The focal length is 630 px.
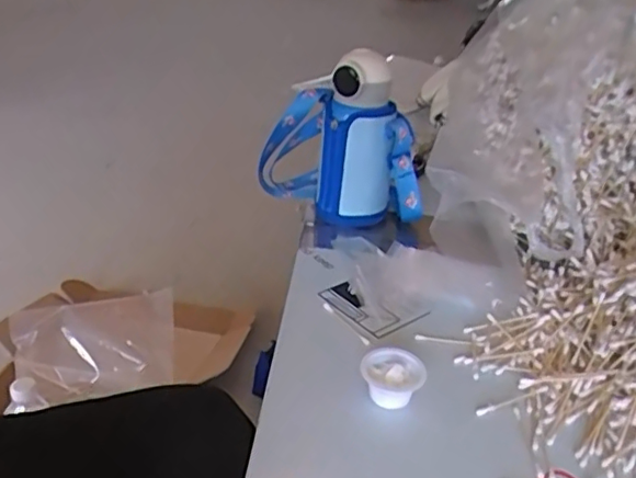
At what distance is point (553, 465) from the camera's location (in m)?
0.483

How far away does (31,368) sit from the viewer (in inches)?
42.41

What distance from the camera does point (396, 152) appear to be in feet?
2.501

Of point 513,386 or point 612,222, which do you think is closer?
point 513,386

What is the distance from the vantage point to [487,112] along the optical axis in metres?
0.802

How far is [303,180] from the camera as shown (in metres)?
0.921

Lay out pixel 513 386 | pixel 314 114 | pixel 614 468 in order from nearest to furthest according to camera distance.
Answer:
1. pixel 614 468
2. pixel 513 386
3. pixel 314 114

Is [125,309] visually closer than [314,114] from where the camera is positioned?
No

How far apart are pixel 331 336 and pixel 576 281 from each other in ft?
0.854

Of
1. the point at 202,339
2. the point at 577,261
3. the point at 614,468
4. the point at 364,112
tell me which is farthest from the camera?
the point at 202,339

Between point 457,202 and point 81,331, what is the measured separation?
0.708 metres

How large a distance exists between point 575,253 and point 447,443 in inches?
11.17

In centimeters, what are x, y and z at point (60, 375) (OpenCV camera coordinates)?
(-43.7, 23.2, 106.9)

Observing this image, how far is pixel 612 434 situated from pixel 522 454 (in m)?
0.077

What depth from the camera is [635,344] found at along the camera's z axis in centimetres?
54.1

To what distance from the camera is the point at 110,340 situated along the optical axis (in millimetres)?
1086

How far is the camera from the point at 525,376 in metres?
0.565

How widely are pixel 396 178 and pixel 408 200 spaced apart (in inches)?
1.22

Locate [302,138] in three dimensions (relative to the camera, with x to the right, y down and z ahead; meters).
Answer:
(-0.022, -0.138, 0.869)

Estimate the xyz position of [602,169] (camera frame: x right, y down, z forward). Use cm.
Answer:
(31.5, -7.7, 69.6)

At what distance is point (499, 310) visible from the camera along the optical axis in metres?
0.635

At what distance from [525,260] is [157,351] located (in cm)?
66.0

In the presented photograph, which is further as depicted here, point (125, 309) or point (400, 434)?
point (125, 309)
